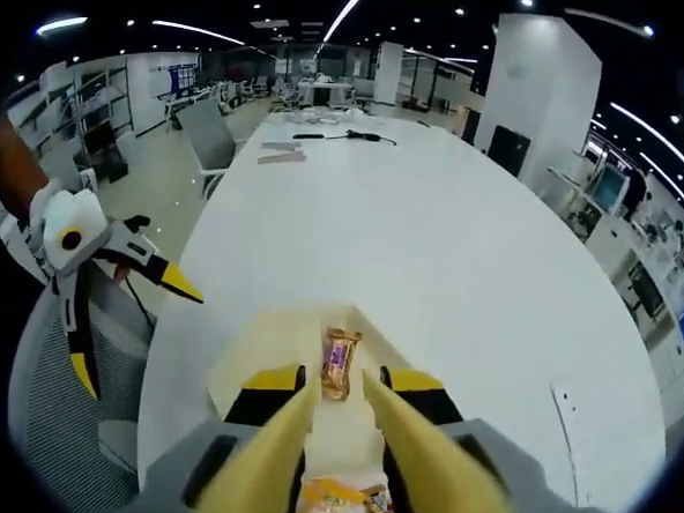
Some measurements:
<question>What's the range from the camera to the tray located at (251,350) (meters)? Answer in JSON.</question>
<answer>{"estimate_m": 0.253}</answer>
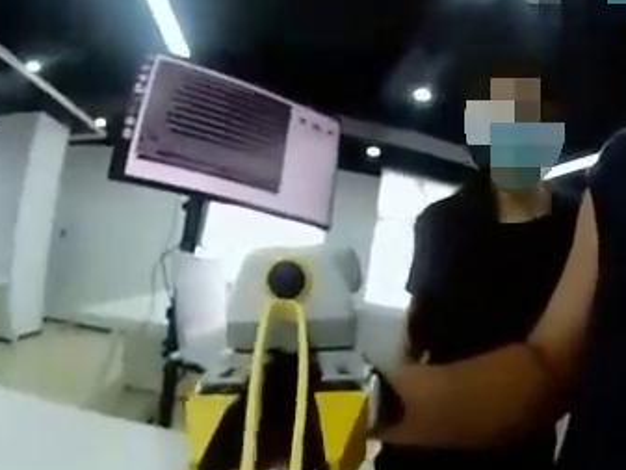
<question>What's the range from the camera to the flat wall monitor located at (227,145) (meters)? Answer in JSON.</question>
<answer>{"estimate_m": 0.938}</answer>
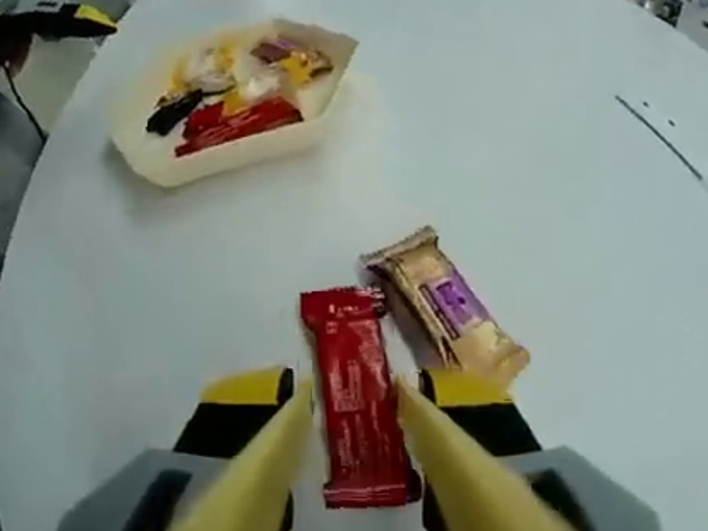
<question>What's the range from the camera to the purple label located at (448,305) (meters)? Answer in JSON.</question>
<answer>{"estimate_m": 0.148}</answer>
